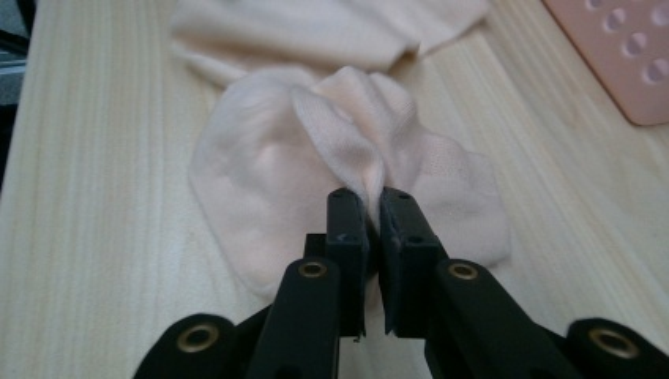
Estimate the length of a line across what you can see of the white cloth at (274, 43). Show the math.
Physical span ≈ 13.2 cm
Opposite edges: (174, 43), (442, 43)
Span in the image = 442 − 174 = 268 px
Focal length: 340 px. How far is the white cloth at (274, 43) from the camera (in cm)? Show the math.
Distance from the camera = focal length × physical span ÷ span in the image = 340 × 13.2 ÷ 268 = 16.7 cm
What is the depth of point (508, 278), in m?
0.121
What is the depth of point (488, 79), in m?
0.163
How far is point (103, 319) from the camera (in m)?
0.113
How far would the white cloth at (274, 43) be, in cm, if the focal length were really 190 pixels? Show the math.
Distance from the camera = focal length × physical span ÷ span in the image = 190 × 13.2 ÷ 268 = 9.4 cm
